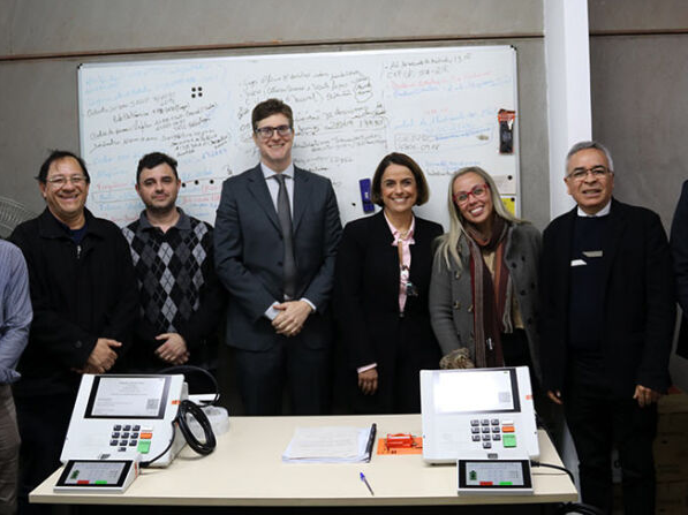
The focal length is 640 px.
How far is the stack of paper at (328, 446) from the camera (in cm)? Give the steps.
Endpoints: (287, 444), (372, 444)
True size ~ 26.3 cm
Apparent size = 372 - 287 = 85 px
Distance = focal length * true size / apparent size = 640 * 26.3 / 85 = 198.0 cm
